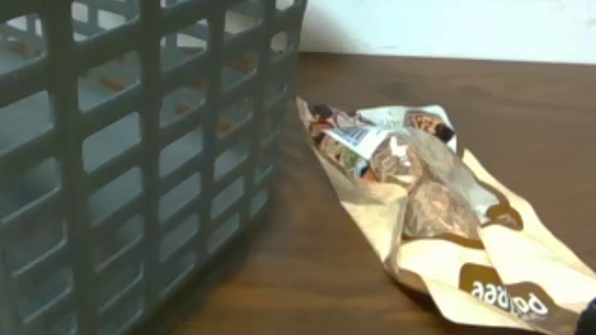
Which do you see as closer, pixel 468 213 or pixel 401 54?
pixel 468 213

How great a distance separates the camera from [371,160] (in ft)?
1.248

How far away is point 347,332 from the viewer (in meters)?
0.320

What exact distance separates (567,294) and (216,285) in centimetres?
19.4

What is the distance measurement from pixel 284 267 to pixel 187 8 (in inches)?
7.73

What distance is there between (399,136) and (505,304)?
12.0 cm

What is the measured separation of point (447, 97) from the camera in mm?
551

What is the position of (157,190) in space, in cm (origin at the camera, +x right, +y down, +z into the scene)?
(-5.6, 0.9, 23.5)

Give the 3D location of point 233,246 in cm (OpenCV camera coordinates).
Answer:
(-3.9, 4.7, 36.7)

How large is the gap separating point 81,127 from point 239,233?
0.173 meters

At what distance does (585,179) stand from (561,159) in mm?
26

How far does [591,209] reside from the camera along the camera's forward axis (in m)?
0.423

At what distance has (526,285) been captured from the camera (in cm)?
35.3

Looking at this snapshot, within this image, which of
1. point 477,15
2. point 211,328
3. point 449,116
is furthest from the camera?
point 477,15

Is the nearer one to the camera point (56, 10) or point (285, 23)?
point (56, 10)

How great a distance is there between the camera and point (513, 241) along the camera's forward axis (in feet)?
1.240

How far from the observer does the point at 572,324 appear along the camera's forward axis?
33.3cm

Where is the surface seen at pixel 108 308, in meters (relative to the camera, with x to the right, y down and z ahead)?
(-0.077, 0.057, 0.243)

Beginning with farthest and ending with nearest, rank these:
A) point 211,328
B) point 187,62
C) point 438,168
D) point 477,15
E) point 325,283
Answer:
point 477,15, point 438,168, point 325,283, point 211,328, point 187,62

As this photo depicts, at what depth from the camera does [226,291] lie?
1.104 feet

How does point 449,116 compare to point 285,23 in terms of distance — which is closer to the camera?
point 285,23

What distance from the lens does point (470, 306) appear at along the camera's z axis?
30.1 cm

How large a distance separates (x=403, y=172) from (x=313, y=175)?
0.078 metres
